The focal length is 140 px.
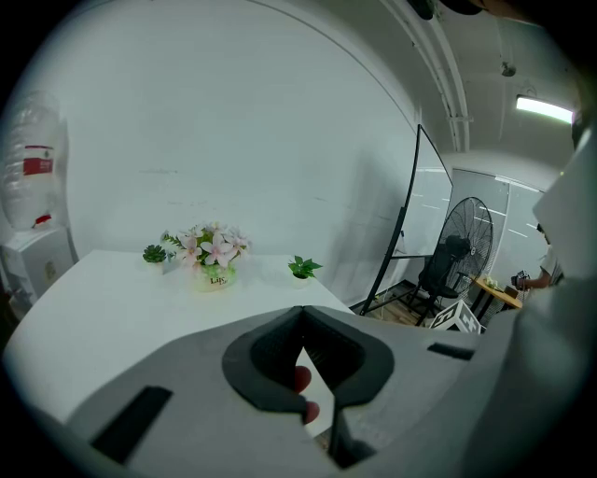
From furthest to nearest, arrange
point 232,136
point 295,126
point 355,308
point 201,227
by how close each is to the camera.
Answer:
1. point 355,308
2. point 295,126
3. point 232,136
4. point 201,227

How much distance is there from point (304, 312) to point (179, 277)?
1.464 feet

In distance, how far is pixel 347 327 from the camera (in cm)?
7.1

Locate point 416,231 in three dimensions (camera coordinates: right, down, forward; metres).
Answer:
(0.899, -0.053, 0.904)

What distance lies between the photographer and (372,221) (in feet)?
3.65

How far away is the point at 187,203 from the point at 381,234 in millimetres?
1494

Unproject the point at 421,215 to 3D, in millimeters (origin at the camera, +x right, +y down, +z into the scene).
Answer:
(938, -176, 884)

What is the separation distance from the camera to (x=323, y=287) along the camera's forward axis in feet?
1.60

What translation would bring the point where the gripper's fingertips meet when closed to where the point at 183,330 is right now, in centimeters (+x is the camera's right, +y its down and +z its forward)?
(-24.1, 13.3, 9.3)

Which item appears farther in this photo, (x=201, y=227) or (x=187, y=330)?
(x=201, y=227)

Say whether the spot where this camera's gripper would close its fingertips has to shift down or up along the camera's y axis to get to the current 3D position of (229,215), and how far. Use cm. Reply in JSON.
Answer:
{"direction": "up", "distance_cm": 15.0}

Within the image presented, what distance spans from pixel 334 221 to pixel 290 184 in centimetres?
38.1

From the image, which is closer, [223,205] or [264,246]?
[223,205]

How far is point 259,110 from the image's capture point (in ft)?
1.54

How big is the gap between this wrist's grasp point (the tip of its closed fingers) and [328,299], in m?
0.36

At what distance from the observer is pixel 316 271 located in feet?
3.07

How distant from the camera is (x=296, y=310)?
0.10 metres

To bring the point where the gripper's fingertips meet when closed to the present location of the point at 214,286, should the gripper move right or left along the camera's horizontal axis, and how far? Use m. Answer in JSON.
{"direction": "left", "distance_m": 0.237}

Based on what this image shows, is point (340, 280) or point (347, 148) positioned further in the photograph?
point (340, 280)

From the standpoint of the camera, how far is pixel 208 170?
462 mm

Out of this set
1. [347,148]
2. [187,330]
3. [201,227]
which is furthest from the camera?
[347,148]

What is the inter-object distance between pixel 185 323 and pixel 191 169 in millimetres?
517

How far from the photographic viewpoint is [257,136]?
0.51m

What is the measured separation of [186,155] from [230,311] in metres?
0.56

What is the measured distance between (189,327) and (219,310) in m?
0.08

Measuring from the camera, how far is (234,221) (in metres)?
0.58

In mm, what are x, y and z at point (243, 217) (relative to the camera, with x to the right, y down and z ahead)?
(-245, -92, 591)
